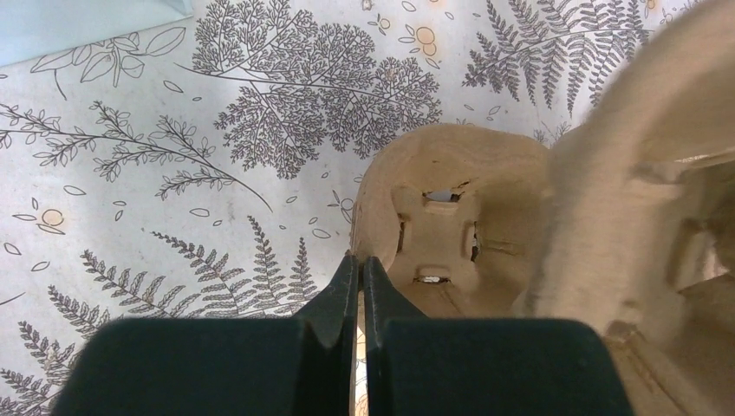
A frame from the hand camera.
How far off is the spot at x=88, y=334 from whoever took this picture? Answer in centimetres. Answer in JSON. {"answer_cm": 16.6}
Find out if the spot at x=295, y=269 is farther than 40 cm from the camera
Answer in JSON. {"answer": false}
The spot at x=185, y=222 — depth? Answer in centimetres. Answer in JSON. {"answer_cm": 17.6}
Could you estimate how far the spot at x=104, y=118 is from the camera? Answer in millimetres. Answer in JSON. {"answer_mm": 164}
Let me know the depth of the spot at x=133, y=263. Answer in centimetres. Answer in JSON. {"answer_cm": 17.0}
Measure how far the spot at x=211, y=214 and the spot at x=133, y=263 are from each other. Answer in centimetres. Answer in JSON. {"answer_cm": 4.1}
